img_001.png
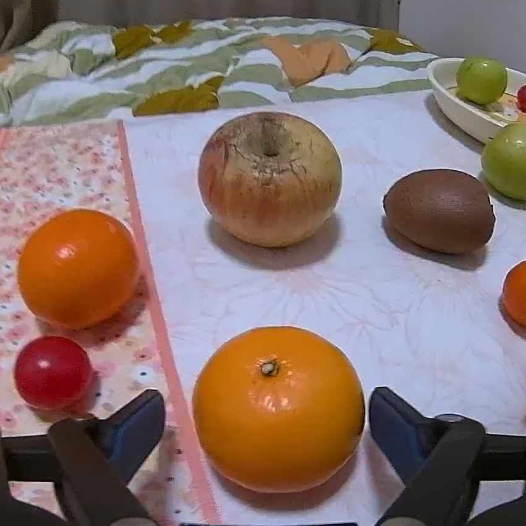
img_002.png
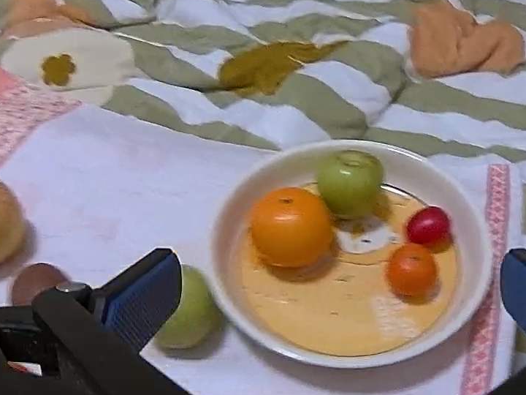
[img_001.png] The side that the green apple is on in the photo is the right.
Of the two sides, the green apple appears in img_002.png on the right.
